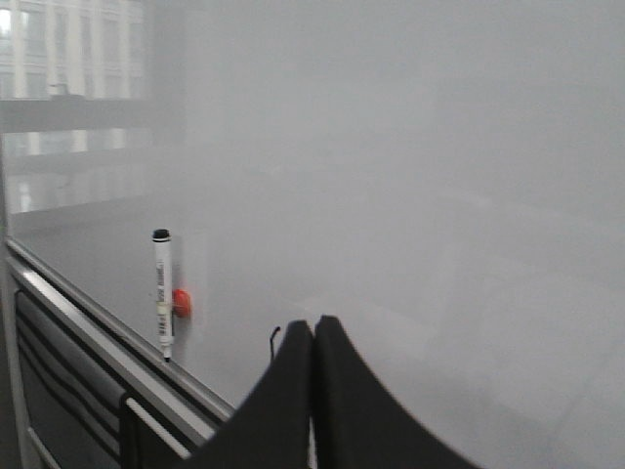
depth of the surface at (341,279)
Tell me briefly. Depth: 0.318 metres.
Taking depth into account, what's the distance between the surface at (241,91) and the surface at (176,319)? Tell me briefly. Looks like 0.249 metres.
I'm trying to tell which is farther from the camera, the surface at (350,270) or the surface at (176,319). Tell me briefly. The surface at (176,319) is further away.
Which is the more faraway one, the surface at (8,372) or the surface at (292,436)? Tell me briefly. The surface at (8,372), it's more distant.
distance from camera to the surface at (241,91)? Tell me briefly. 0.348 metres.
